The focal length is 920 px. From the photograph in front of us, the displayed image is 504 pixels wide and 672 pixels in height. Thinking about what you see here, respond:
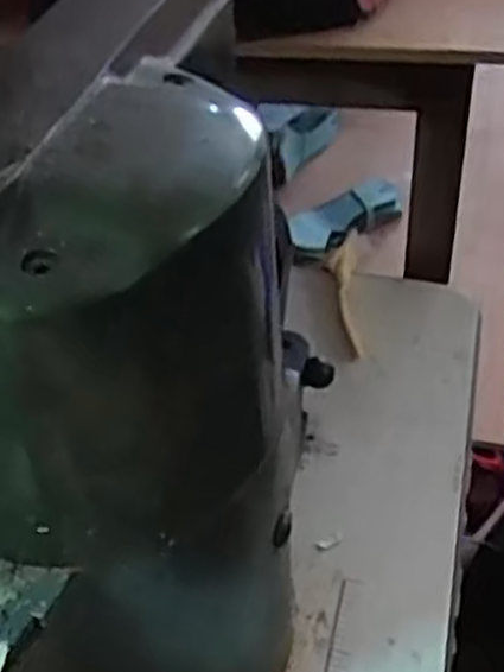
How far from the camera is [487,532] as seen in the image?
122.7cm

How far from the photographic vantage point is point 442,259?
0.810 meters

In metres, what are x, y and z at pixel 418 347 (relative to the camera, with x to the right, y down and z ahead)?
(0.128, 0.009, 0.731)

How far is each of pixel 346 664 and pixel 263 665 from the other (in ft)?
0.165

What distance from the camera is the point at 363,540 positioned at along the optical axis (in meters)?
0.597

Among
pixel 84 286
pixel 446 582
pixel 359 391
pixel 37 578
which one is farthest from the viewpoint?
pixel 359 391

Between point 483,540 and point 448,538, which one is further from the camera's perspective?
point 483,540

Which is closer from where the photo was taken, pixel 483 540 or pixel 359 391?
pixel 359 391

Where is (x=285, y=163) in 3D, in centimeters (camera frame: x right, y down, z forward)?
(4.8, -25.5, 138.3)

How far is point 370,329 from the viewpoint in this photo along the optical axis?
0.737m

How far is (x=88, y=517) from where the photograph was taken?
13.46 inches

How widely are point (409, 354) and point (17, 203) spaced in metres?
0.465

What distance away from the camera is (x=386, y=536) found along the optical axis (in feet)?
1.970

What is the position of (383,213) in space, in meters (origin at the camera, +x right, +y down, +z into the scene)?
(0.175, -0.165, 1.268)

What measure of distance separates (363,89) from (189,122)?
1.223ft

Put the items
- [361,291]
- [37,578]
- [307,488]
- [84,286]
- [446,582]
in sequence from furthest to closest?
1. [361,291]
2. [307,488]
3. [446,582]
4. [37,578]
5. [84,286]

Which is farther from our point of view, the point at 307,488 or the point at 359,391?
the point at 359,391

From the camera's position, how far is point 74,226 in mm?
305

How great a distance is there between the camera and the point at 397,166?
1.371m

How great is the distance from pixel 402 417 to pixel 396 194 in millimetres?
640

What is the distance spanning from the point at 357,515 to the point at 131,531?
287 millimetres

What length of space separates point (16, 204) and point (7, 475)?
3.85 inches

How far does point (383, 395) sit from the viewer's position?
2.280 feet
